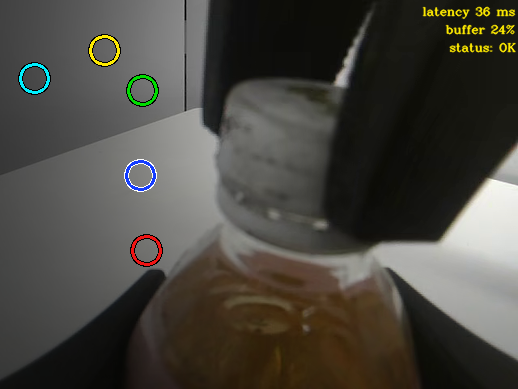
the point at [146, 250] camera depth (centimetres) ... 31.4
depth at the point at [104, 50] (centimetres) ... 56.3
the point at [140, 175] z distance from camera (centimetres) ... 42.1
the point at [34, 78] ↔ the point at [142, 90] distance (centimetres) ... 17.7
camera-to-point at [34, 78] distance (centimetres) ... 49.3
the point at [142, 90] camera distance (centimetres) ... 64.6
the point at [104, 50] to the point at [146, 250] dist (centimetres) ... 36.9
